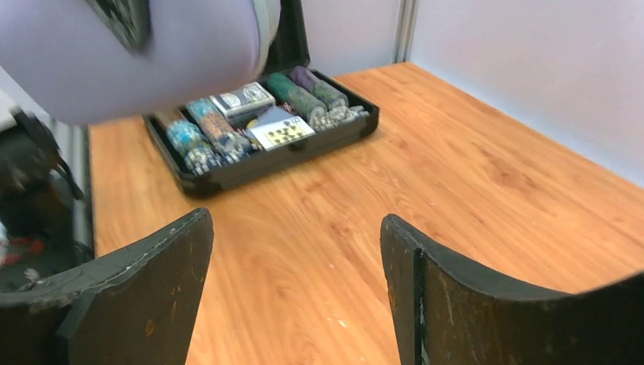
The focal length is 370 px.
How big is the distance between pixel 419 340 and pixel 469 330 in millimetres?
34

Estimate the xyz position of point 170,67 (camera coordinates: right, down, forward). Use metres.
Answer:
(-0.059, -0.044, 0.141)

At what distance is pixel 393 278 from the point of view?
126mm

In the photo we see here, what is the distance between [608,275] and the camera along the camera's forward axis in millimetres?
420

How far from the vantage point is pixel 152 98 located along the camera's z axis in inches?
6.39

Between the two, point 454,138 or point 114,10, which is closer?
point 114,10

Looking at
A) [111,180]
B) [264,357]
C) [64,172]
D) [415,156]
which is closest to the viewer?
[264,357]

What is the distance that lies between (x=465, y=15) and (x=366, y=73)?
0.228 meters

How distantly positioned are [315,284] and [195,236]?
0.287 meters

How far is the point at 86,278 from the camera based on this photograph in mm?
80

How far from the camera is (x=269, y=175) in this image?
1.753 ft

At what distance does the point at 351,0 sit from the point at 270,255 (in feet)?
2.015

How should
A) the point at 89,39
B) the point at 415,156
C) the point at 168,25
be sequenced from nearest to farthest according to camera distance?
the point at 168,25 < the point at 89,39 < the point at 415,156

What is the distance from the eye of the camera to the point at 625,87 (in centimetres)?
54.2

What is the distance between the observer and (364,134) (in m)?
0.611

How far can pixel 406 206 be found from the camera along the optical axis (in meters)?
0.499

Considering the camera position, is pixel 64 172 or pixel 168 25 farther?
pixel 64 172

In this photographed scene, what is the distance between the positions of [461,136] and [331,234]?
32.6cm

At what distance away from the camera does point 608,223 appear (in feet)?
1.587

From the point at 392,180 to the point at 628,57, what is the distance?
0.374 m

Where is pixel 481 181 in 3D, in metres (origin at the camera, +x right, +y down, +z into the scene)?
(0.230, -0.002, 0.544)

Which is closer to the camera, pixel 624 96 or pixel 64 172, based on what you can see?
pixel 64 172

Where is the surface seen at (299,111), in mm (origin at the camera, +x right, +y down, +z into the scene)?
(-37, -118, 611)
